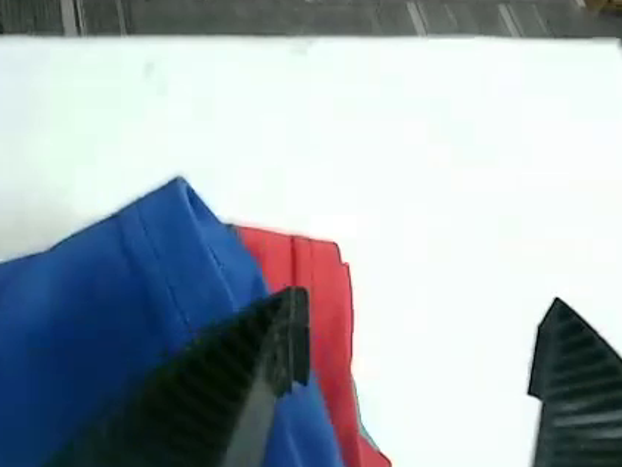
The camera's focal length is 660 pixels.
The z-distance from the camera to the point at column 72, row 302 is 19.1 cm.
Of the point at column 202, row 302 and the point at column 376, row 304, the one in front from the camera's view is the point at column 202, row 302.
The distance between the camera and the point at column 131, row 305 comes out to 18.6 cm.
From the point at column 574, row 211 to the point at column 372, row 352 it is 14.2 cm.
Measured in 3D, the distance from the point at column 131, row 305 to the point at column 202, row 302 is 2.1 cm.
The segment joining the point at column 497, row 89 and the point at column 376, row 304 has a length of 15.7 cm.
